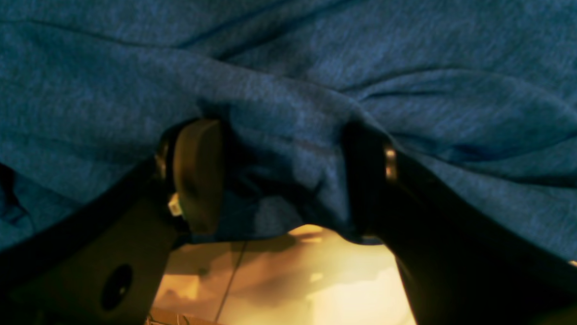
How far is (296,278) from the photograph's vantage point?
147 millimetres

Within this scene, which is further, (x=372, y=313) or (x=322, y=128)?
(x=372, y=313)

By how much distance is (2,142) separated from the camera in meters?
0.099

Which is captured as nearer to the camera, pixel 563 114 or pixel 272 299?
pixel 563 114

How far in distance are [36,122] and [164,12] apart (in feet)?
0.209

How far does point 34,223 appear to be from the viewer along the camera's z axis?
0.109m

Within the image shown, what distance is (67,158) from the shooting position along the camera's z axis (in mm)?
100

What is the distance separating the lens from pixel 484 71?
0.100 m

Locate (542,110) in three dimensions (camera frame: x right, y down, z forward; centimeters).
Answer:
(9.6, -2.0, 10.0)

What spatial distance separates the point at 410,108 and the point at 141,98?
0.101 m

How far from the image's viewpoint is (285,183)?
0.102 meters

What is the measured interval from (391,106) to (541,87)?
5.8 centimetres

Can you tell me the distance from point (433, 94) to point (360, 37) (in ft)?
0.116

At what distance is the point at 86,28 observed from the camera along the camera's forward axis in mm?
93

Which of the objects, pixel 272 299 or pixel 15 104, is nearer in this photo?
pixel 15 104

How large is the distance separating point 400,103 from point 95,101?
11.5 centimetres

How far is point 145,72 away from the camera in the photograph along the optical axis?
0.094 m

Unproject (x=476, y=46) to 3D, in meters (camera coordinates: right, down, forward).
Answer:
(0.070, -0.043, 0.099)

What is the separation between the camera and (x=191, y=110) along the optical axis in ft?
0.321

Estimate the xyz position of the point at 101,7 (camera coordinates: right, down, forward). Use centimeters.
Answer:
(-6.6, -5.5, 9.1)
